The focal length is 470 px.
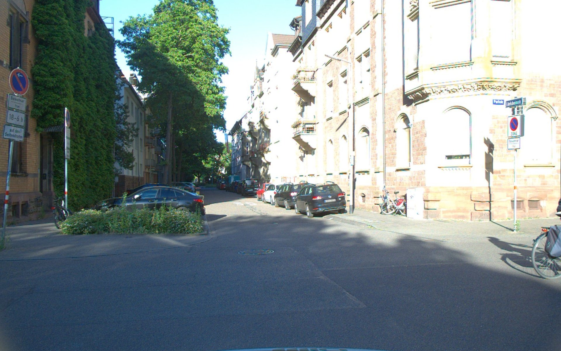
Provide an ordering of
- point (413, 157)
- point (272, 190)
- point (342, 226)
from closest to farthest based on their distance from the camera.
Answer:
1. point (342, 226)
2. point (413, 157)
3. point (272, 190)

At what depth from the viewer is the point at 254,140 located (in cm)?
7061

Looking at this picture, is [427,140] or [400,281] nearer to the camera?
[400,281]

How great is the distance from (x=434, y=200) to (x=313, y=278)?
11494 millimetres

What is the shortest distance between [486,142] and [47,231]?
14759 mm

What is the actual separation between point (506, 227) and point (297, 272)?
9.27 m

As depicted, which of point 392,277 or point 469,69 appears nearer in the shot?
point 392,277

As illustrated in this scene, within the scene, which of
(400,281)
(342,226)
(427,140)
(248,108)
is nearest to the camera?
(400,281)

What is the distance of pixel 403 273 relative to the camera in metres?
7.36

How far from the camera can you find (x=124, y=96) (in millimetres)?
43146

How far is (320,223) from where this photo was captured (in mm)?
17542

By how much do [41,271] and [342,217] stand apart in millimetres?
13297

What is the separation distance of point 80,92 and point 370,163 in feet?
50.2

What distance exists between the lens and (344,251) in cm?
963

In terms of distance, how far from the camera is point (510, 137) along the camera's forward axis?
13959 millimetres

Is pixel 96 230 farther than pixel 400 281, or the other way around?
pixel 96 230

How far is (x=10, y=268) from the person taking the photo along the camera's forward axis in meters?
8.66

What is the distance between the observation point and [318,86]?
3245 cm

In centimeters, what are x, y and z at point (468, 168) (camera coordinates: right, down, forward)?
(657, -14, 1689)

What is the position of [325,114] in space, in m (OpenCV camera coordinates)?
(2.70, -3.72, 31.86)

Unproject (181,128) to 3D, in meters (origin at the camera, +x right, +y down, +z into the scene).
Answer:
(-11.52, -4.71, 52.56)

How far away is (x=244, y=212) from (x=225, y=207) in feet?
15.7

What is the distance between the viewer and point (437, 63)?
17344mm
